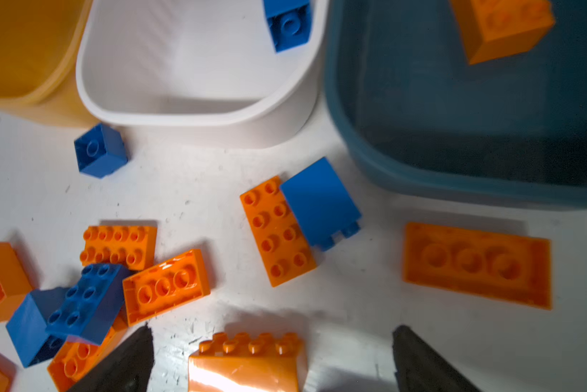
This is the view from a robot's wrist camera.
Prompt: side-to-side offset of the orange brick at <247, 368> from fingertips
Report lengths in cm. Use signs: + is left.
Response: +1.3

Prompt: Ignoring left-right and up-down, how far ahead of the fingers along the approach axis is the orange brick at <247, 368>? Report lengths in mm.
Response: 16

